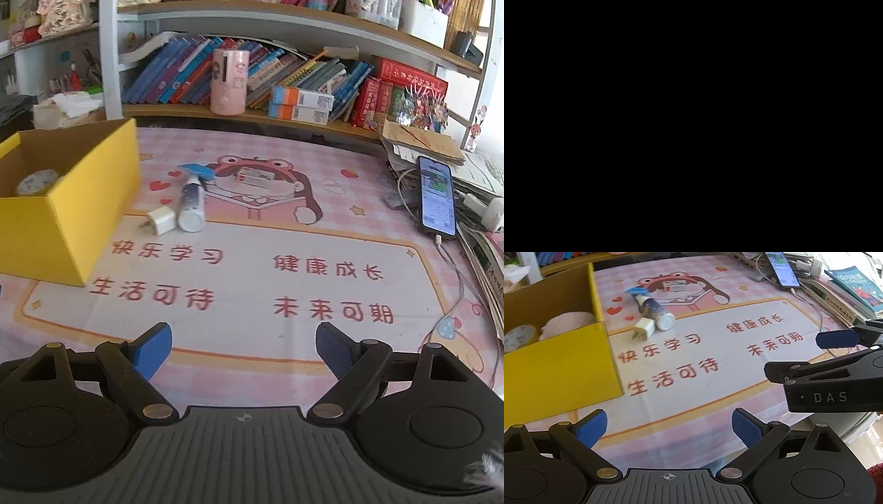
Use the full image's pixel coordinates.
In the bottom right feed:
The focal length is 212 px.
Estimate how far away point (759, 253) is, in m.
0.54
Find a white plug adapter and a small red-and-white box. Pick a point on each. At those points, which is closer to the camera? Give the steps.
White plug adapter: at (644, 329), depth ≈ 33.8 cm
Small red-and-white box: at (674, 286), depth ≈ 49.6 cm
Compare the depths: 33.8 < 49.6
Answer: white plug adapter
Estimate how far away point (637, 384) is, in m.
0.29
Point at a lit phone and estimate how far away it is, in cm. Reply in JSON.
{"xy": [780, 267], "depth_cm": 50.6}
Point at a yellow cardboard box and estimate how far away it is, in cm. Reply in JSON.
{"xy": [536, 369], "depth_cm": 19.0}
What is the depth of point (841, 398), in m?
0.08
